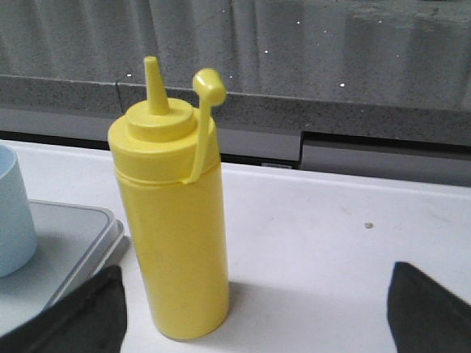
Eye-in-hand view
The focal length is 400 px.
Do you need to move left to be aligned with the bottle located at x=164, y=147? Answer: yes
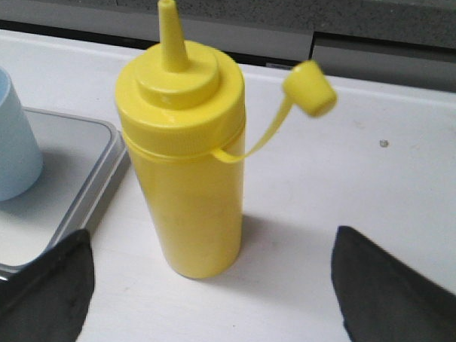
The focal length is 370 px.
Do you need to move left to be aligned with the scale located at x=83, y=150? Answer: yes
